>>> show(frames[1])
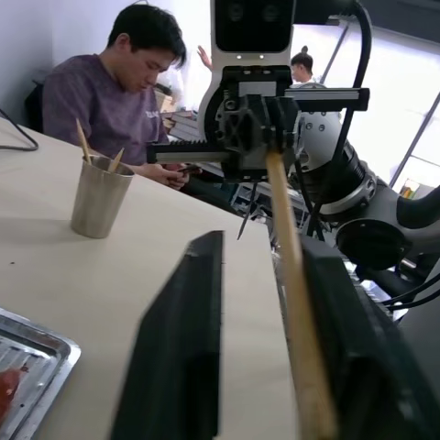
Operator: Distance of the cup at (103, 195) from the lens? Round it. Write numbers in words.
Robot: Forty-two centimetres.
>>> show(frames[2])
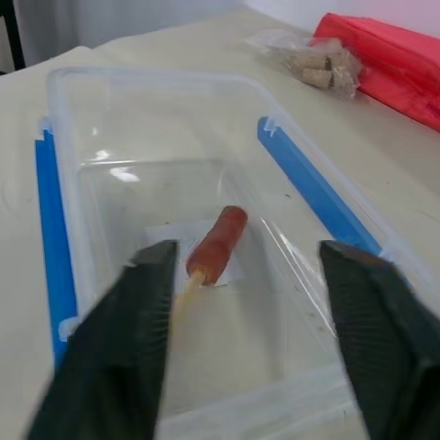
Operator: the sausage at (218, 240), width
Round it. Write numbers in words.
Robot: Two centimetres.
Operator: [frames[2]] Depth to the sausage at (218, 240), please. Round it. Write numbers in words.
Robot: Twenty-one centimetres.
